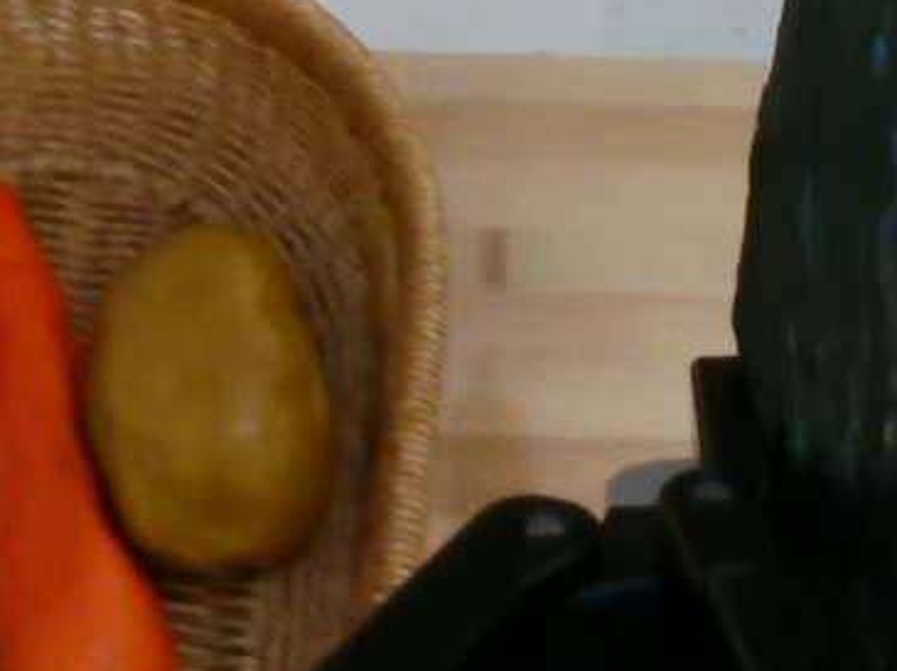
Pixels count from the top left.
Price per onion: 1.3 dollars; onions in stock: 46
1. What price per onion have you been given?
1.3 dollars
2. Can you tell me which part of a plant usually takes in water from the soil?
The roots
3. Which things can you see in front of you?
Wicker basket, potato-like object, orange-red carrot-like object, dark green object, wooden surface, black gripper
4. Find the true width of the potato at x=210, y=394. Use millimetres. A rough figure will do.
59 mm
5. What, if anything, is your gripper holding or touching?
It seems to be holding or touching a large, dark green object with a bumpy surface.
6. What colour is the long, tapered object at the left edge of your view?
Bright orange-red
7. Estimate how far the potato at x=210, y=394 lies from the carrot at x=35, y=502 in the physical scene. Use millimetres. A rough figure will do.
50 mm
